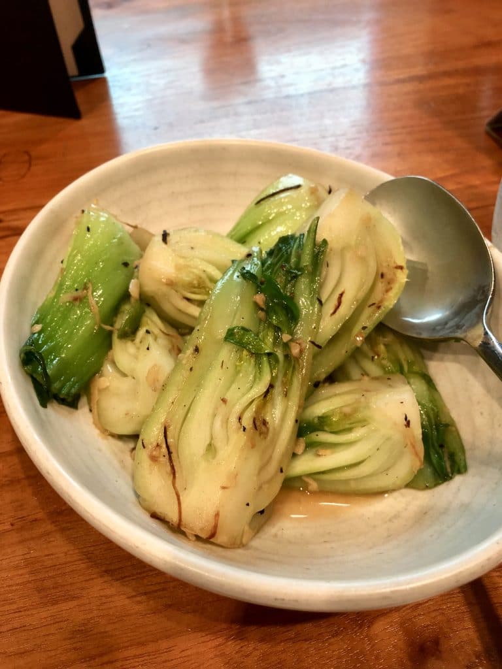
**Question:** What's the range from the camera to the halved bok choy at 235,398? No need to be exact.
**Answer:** 0.24 m.

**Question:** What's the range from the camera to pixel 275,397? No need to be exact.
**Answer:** 0.25 m.

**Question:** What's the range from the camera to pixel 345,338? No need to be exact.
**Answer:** 0.28 m.

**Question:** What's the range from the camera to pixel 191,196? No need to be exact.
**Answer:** 0.36 m.

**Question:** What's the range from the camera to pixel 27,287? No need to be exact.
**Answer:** 0.28 m.

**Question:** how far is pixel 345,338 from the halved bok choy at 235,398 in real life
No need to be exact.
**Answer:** 0.06 m.

